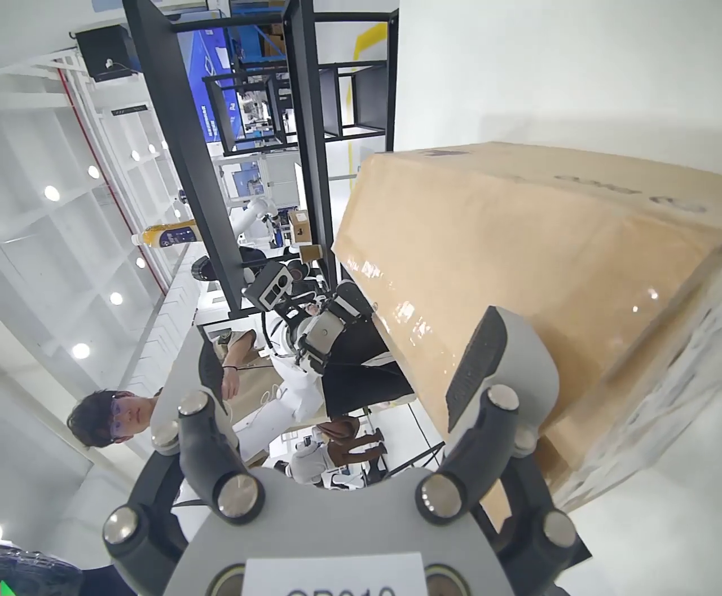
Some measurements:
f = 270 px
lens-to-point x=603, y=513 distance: 27.4 centimeters
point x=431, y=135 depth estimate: 45.6 centimeters
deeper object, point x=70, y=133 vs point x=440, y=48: point x=70, y=133
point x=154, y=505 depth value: 6.5 centimeters
